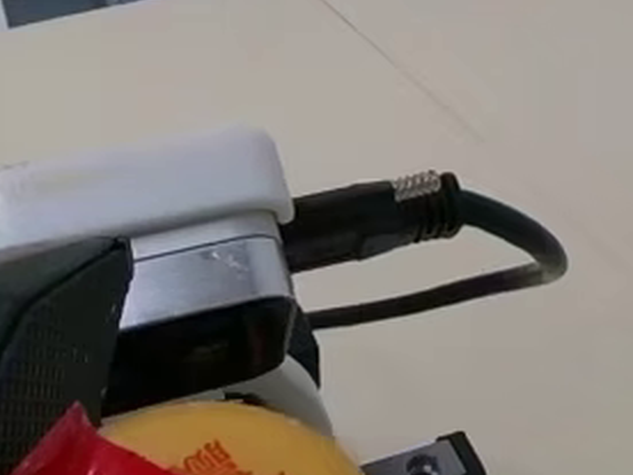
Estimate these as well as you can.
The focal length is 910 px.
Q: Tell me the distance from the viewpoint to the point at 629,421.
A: 33.6 cm
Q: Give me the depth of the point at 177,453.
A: 8.5 cm
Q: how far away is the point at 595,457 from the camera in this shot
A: 32.4 cm
